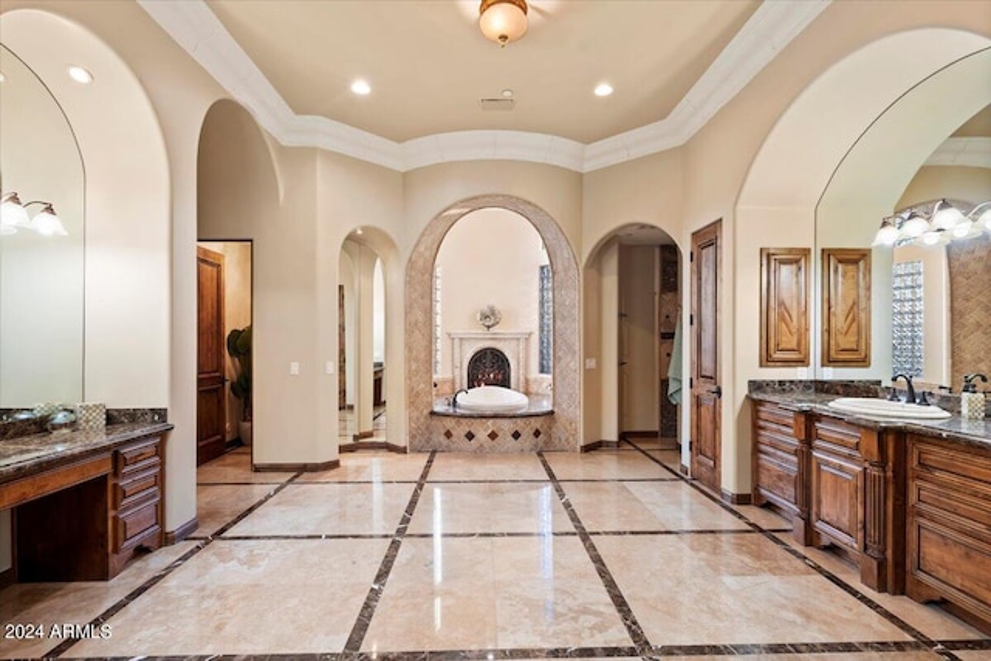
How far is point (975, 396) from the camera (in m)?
2.79
